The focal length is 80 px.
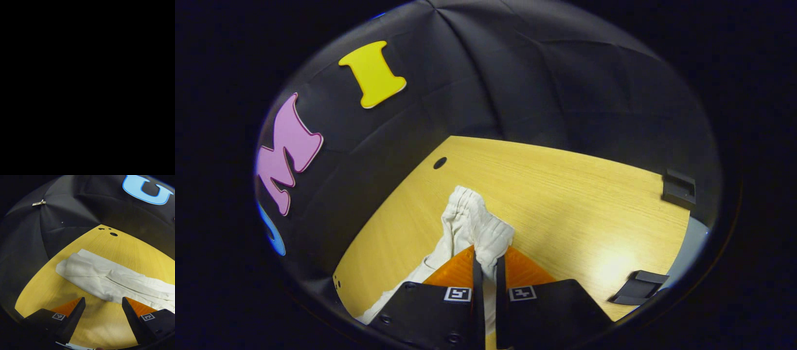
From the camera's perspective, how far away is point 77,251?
0.278 m

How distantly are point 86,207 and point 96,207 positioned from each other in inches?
2.87

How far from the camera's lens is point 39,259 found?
0.440 meters

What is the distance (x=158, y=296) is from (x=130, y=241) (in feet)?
1.236

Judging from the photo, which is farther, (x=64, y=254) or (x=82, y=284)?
(x=64, y=254)

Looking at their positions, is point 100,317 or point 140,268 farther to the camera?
point 140,268

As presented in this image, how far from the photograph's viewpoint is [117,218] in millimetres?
381

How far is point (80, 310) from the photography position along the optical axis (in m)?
0.103

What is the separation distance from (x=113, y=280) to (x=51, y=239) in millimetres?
460

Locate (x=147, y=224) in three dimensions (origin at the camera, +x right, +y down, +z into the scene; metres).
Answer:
(0.337, -0.266, 0.302)

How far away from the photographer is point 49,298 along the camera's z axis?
0.485ft

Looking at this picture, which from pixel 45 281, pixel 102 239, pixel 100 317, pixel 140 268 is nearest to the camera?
pixel 100 317

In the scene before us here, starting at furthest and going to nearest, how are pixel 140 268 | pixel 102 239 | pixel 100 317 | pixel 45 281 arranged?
pixel 102 239 → pixel 140 268 → pixel 45 281 → pixel 100 317

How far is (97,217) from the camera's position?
0.432 meters

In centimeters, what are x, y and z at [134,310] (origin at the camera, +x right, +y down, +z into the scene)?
(5.8, 7.4, 7.2)

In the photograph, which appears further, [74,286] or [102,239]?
[102,239]

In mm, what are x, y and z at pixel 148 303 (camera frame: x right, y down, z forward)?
(166, 136, 142)

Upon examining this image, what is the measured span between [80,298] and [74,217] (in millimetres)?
500

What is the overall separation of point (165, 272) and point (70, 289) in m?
0.458

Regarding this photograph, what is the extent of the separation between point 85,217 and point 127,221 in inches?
10.70

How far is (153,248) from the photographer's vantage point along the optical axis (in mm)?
396

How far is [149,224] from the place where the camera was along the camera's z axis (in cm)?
29.5

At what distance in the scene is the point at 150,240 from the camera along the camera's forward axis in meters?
0.382
